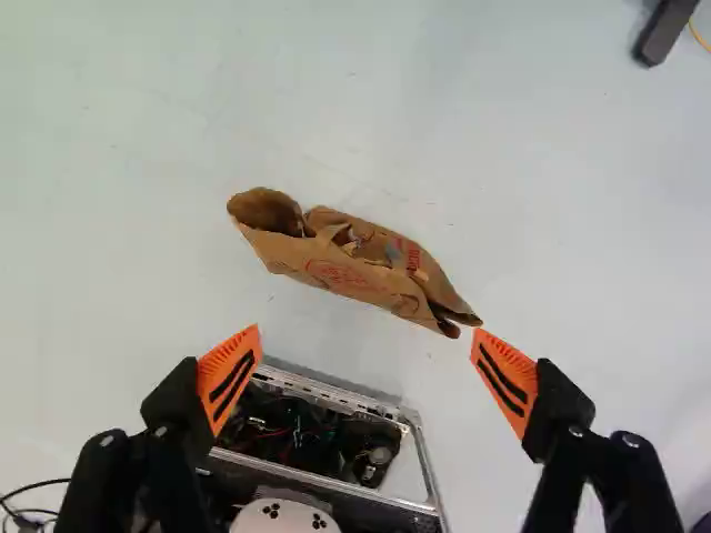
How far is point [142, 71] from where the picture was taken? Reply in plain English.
From the lens, point [142, 71] is about 552mm away.
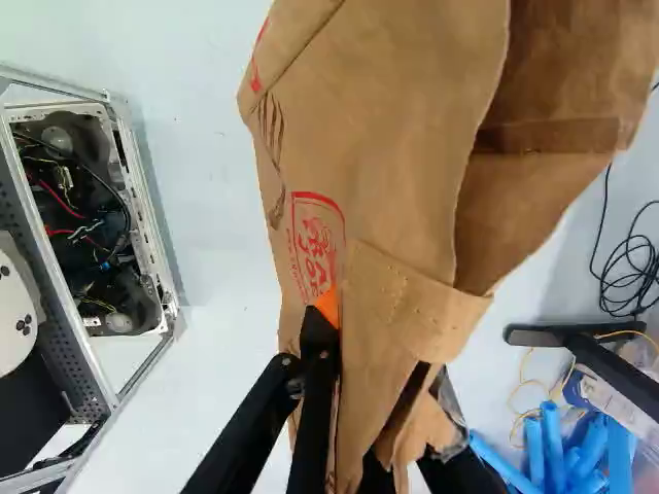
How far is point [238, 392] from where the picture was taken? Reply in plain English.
From the lens, point [238, 392] is about 821mm away.
